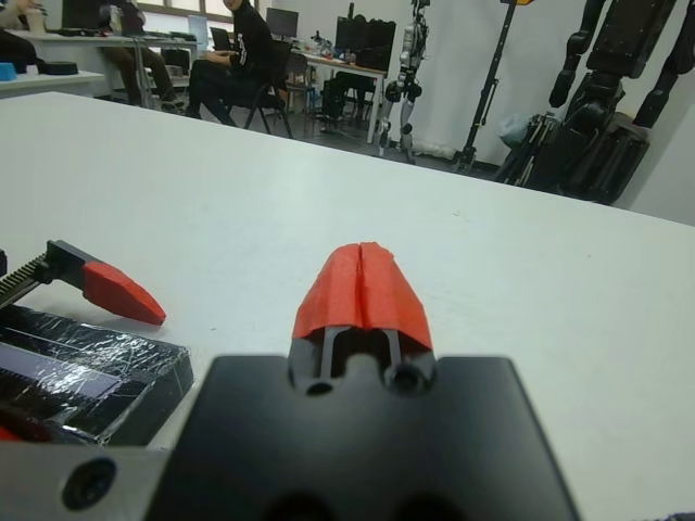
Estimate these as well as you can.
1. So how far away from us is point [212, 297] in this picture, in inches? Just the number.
8.9
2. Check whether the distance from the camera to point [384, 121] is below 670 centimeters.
yes
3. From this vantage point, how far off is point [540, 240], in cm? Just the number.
37.1
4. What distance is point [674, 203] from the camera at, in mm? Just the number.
2144
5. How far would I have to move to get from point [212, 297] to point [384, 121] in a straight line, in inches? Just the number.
121.7
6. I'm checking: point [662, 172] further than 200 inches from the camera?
no
